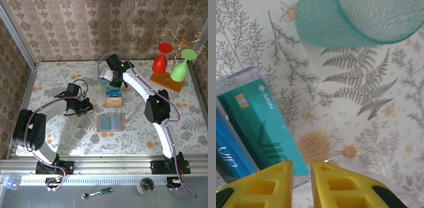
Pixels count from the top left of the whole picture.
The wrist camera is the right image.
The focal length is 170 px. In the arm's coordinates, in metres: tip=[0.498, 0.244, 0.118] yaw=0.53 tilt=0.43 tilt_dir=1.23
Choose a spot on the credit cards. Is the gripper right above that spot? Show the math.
Credit cards: at (265, 125)
Where the gripper would land: (285, 143)
Error right in the picture ≈ -0.014 m
Error up in the picture ≈ 0.014 m
Picture right, in the arm's axes = (cos(yaw), sin(yaw)) = (cos(0.53), sin(0.53)) = (0.863, 0.506)
Picture up, in the arm's axes = (-sin(yaw), cos(yaw)) = (-0.506, 0.863)
Move = error right * picture right + error up * picture up = -0.014 * (0.863, 0.506) + 0.014 * (-0.506, 0.863) = (-0.019, 0.005) m
Target = tip + move = (0.498, 0.244) + (-0.019, 0.005) = (0.479, 0.249) m
Length of the move = sqrt((-0.019)^2 + 0.005^2) = 0.01965 m
Lined up (within 0.02 m)? 0.01965 < 0.02, so yes
